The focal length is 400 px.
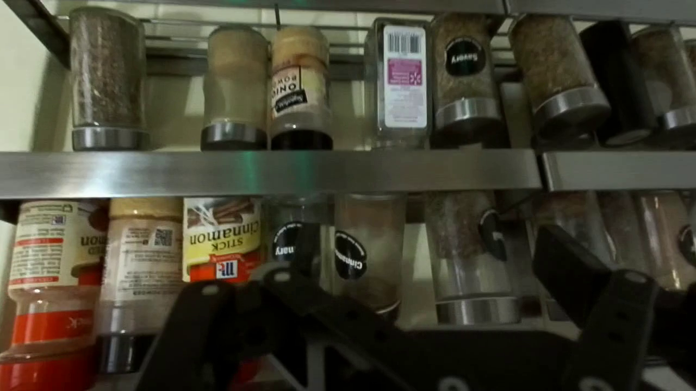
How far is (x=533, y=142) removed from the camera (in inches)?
12.60

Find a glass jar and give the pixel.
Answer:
[380, 260]

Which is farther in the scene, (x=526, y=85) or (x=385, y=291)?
(x=526, y=85)

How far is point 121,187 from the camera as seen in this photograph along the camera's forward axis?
198 mm

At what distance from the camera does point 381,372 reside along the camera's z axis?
0.075 meters

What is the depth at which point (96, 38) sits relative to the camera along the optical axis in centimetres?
24.7

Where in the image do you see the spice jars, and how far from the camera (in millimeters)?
[475,245], 244 millimeters

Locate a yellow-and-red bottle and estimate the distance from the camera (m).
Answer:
(223,233), 0.221 m

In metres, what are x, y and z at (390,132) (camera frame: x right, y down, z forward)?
(0.028, -0.045, 0.274)

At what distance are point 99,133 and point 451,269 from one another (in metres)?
0.233

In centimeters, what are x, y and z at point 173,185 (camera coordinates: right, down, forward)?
(-8.9, -0.6, 20.2)

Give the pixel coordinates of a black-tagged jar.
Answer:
(465, 76)

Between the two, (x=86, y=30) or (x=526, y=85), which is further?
(x=526, y=85)

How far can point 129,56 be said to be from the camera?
25.7 centimetres

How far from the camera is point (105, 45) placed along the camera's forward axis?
9.79 inches

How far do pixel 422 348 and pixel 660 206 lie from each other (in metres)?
0.294

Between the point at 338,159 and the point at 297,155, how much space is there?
0.022 metres

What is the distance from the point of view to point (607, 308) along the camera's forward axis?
0.094 metres

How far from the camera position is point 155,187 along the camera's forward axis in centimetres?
20.0

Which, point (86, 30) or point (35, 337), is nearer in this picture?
point (35, 337)

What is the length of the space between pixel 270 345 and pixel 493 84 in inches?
8.67
